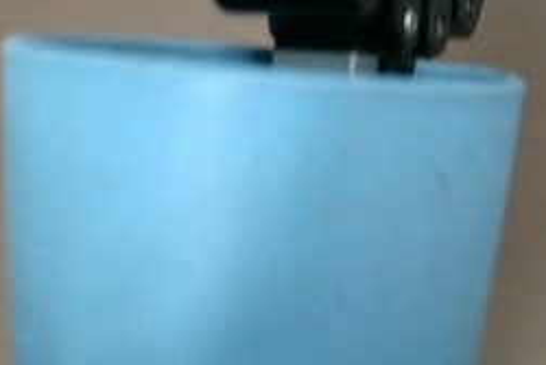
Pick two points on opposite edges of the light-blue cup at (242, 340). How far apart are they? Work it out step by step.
True size ≈ 7.8 cm
Opposite edges: (14, 340), (477, 340)
Size in the image = 477 - 14 = 463 px
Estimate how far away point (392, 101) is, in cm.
12.4
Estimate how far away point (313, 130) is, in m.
0.118
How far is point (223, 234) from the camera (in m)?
0.118
